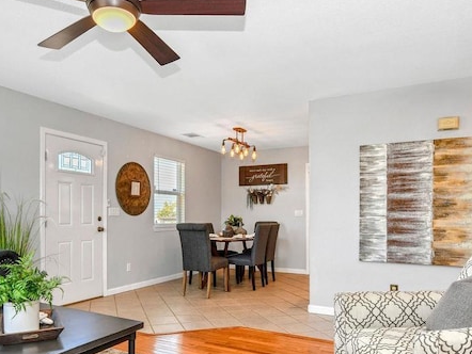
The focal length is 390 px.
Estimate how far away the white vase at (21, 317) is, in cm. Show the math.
Endpoints: (2, 317), (39, 317)
Physical size ≈ 16.8 cm
Apparent size = 39 - 2 = 37 px
Depth = focal length × physical size / apparent size = 390 × 16.8 / 37 = 177.1 cm
